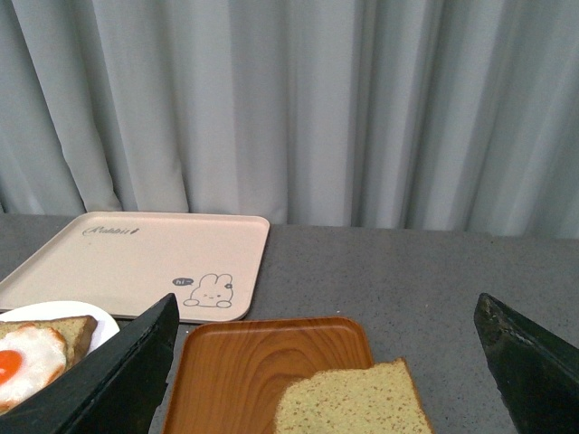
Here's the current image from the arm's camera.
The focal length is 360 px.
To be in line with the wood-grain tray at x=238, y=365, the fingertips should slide 3 inches to the left.
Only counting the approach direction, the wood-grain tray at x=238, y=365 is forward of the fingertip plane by 8 inches.
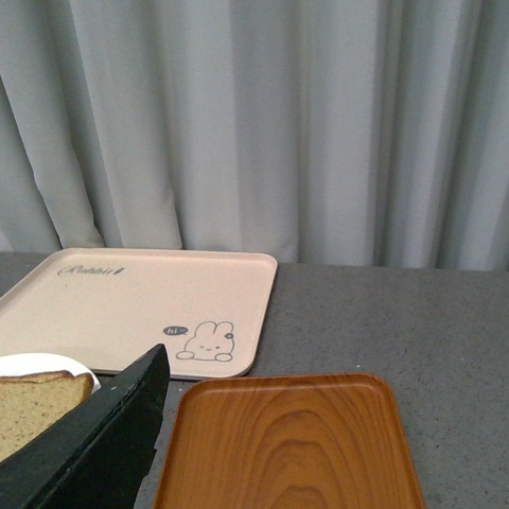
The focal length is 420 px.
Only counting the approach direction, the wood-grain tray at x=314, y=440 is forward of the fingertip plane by 7 inches.
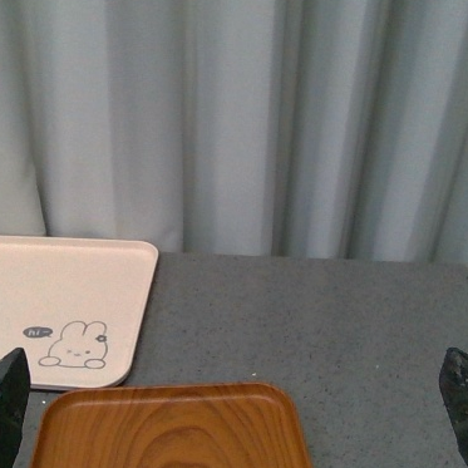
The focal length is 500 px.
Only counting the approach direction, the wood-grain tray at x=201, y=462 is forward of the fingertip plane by 7 inches.
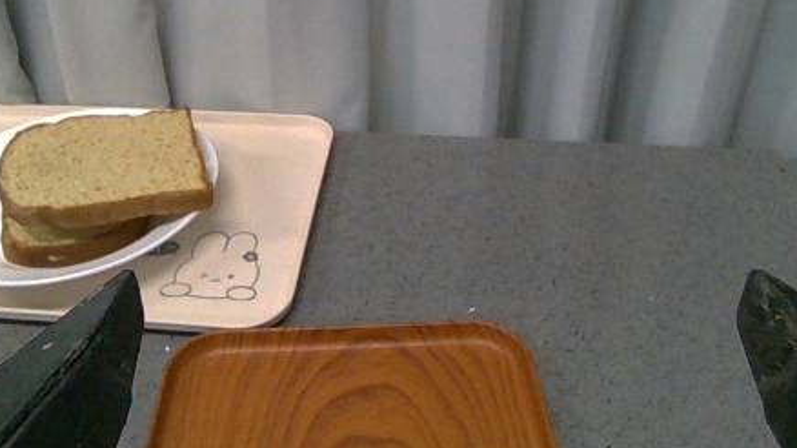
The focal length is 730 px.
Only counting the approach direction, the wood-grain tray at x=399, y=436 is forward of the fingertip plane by 7 inches.
